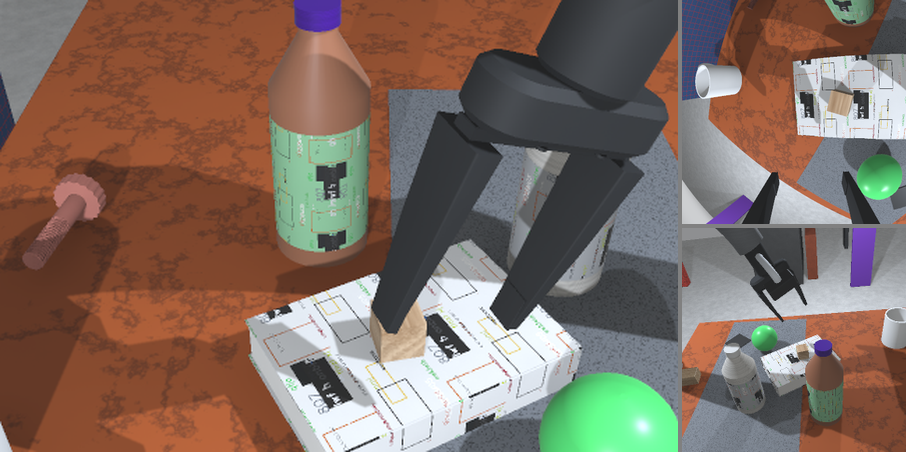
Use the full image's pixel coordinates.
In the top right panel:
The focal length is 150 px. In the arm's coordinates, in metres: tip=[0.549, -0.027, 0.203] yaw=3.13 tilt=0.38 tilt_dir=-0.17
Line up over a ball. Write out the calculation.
Ball: pixel (879, 176)
Going straight down, the gripper lands at: (835, 138)
Error right in the picture ≈ 0.077 m
Error up in the picture ≈ -0.024 m
Picture right, in the arm's axes = (cos(yaw), sin(yaw)) = (cos(3.13), sin(3.13)) = (-1.000, 0.012)
Picture up, in the arm's axes = (-sin(yaw), cos(yaw)) = (-0.012, -1.000)
Move = error right · picture right + error up · picture up = 0.077 · (-1.000, 0.012) + (-0.024) · (-0.012, -1.000) = (-0.077, 0.025) m
Goal = tip + move = (0.549, -0.027) + (-0.077, 0.025) = (0.472, -0.002) m
Length of the move = √((-0.077)² + 0.025²) = 0.081 m
Lined up before the move (within 0.02 m)? 0.081 ≥ 0.02, so no
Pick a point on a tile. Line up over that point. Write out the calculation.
Tile: pixel (905, 196)
Going straight down, the gripper lands at: (835, 138)
Error right in the picture ≈ 0.154 m
Error up in the picture ≈ -0.114 m
Picture right, in the arm's axes = (cos(yaw), sin(yaw)) = (cos(3.13), sin(3.13)) = (-1.000, 0.012)
Picture up, in the arm's axes = (-sin(yaw), cos(yaw)) = (-0.012, -1.000)
Move = error right · picture right + error up · picture up = 0.154 · (-1.000, 0.012) + (-0.114) · (-0.012, -1.000) = (-0.153, 0.116) m
Goal = tip + move = (0.549, -0.027) + (-0.153, 0.116) = (0.396, 0.089) m
Length of the move = √((-0.153)² + 0.116²) = 0.192 m
Lined up before the move (within 0.02 m)? 0.192 ≥ 0.02, so no
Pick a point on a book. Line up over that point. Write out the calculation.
Book: pixel (871, 100)
Going straight down, the gripper lands at: (835, 138)
Error right in the picture ≈ 0.054 m
Error up in the picture ≈ 0.074 m
Picture right, in the arm's axes = (cos(yaw), sin(yaw)) = (cos(3.13), sin(3.13)) = (-1.000, 0.012)
Picture up, in the arm's axes = (-sin(yaw), cos(yaw)) = (-0.012, -1.000)
Move = error right · picture right + error up · picture up = 0.054 · (-1.000, 0.012) + 0.074 · (-0.012, -1.000) = (-0.055, -0.073) m
Goal = tip + move = (0.549, -0.027) + (-0.055, -0.073) = (0.494, -0.100) m
Length of the move = √((-0.055)² + (-0.073)²) = 0.091 m
Lined up before the move (within 0.02 m)? 0.091 ≥ 0.02, so no
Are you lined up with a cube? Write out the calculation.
Cube: pixel (840, 102)
Going straight down, the gripper lands at: (835, 138)
Error right in the picture ≈ 0.016 m
Error up in the picture ≈ 0.071 m
Picture right, in the arm's axes = (cos(yaw), sin(yaw)) = (cos(3.13), sin(3.13)) = (-1.000, 0.012)
Picture up, in the arm's axes = (-sin(yaw), cos(yaw)) = (-0.012, -1.000)
Move = error right · picture right + error up · picture up = 0.016 · (-1.000, 0.012) + 0.071 · (-0.012, -1.000) = (-0.017, -0.071) m
Goal = tip + move = (0.549, -0.027) + (-0.017, -0.071) = (0.532, -0.098) m
Length of the move = √((-0.017)² + (-0.071)²) = 0.073 m
Lined up (within 0.02 m)? 0.073 ≥ 0.02, so no
